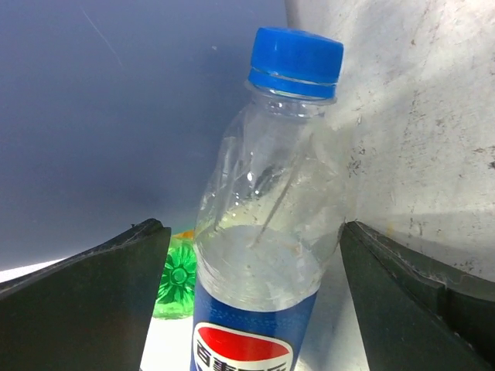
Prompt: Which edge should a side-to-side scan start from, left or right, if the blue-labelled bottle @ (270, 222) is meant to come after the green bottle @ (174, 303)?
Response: left

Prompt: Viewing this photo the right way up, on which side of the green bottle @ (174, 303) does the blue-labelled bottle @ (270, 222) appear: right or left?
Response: right

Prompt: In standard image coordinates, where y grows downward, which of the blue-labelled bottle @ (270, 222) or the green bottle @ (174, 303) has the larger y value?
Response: the green bottle

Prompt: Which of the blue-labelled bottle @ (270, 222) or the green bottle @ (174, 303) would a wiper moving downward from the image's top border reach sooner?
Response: the blue-labelled bottle

